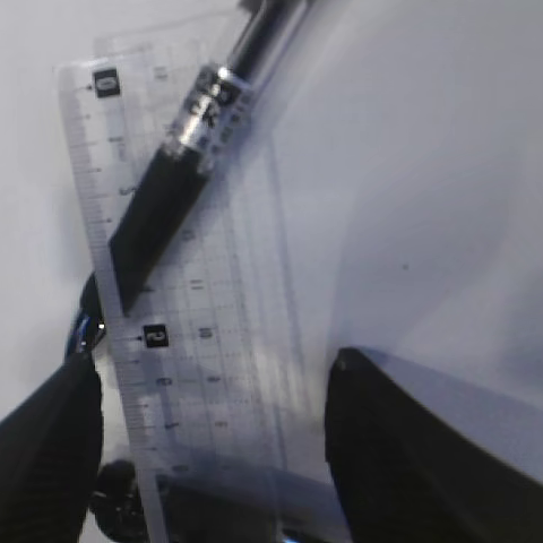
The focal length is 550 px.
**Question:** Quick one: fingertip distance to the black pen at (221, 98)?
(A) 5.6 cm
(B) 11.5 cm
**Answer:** (A)

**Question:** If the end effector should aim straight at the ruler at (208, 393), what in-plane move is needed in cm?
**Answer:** Left by 0.1 cm; down by 0.3 cm

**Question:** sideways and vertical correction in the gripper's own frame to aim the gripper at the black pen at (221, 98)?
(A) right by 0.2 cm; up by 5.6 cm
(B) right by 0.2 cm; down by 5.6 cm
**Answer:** (A)

